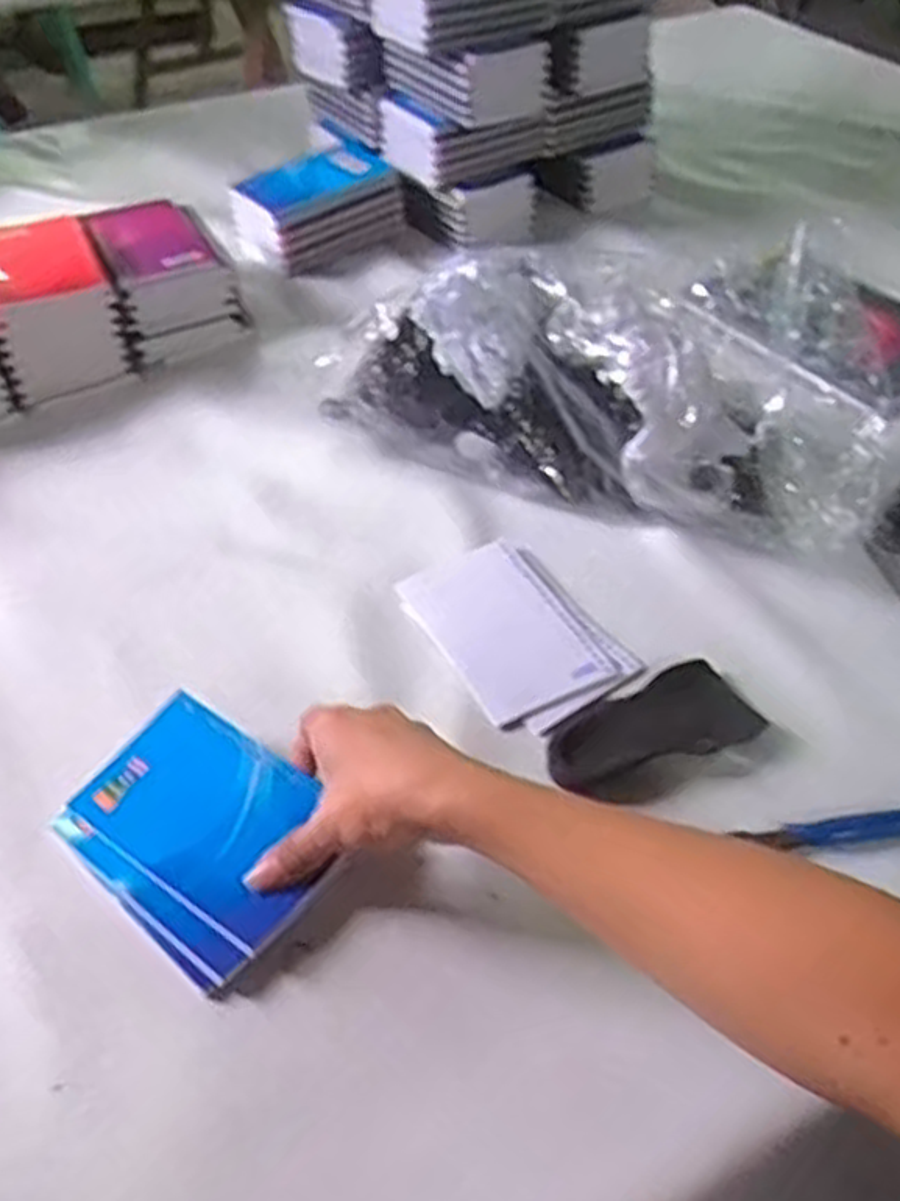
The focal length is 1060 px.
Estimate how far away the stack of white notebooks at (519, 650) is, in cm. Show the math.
Edges: (461, 555), (578, 708)
Actual size ~ 11.6 cm
Size in pixels = sqrt((578 - 461)**2 + (708 - 555)**2) = 193 px
Depth = focal length * actual size / size in pixels = 1060 * 11.6 / 193 = 63.7 cm
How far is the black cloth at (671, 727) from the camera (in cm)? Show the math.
Edges: (550, 776), (750, 703)
Actual size ~ 11.5 cm
Size in pixels = sqrt((750 - 550)**2 + (776 - 703)**2) = 213 px
Depth = focal length * actual size / size in pixels = 1060 * 11.5 / 213 = 57.2 cm
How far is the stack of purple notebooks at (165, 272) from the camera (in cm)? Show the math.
Edges: (142, 203), (201, 354)
Actual size ~ 13.6 cm
Size in pixels = sqrt((201 - 142)**2 + (354 - 203)**2) = 162 px
Depth = focal length * actual size / size in pixels = 1060 * 13.6 / 162 = 89.0 cm
